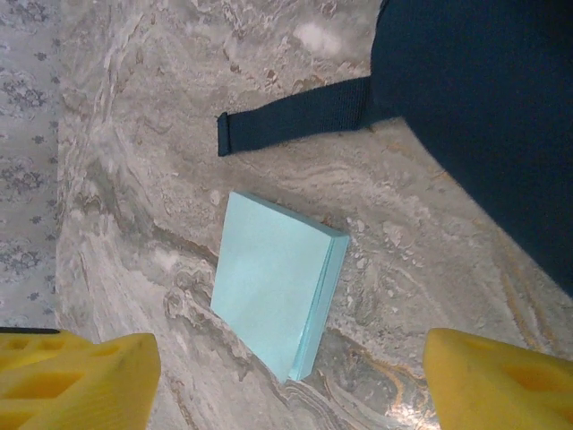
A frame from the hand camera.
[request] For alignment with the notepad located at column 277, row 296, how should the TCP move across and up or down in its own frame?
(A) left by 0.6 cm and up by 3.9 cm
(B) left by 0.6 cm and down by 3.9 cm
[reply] B
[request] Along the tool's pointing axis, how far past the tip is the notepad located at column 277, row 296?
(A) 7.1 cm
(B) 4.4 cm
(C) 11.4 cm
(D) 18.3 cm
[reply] A
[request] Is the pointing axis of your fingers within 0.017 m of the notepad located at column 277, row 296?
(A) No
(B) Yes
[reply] A
